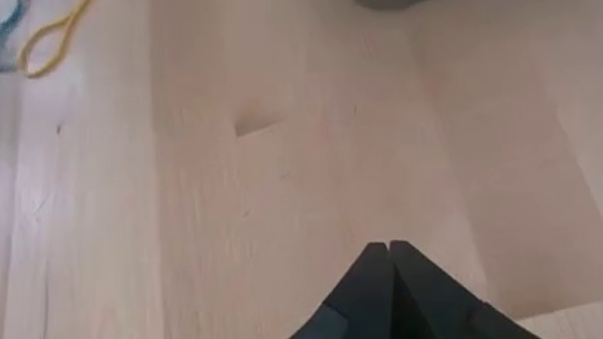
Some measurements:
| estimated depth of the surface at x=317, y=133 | 22.7 centimeters |
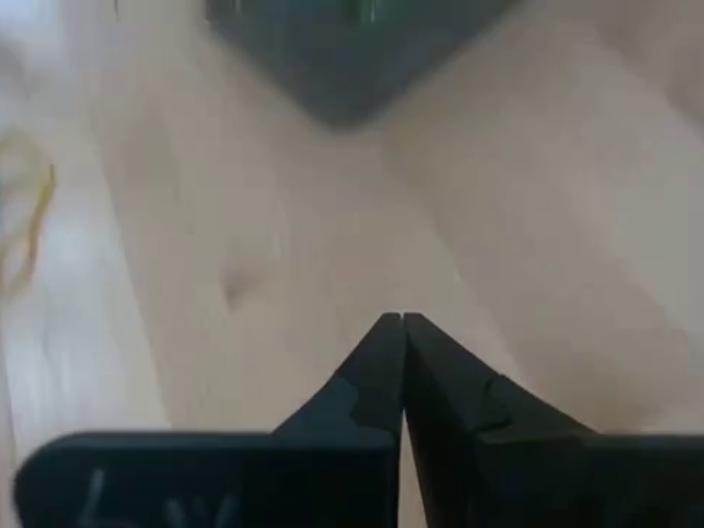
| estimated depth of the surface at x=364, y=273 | 19.2 centimeters |
